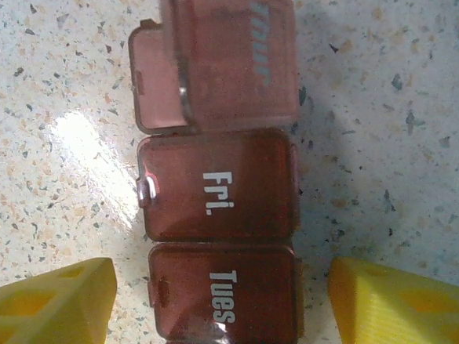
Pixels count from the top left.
The containers at pixel column 216, row 195 sits 31 mm from the gripper's fingertips.
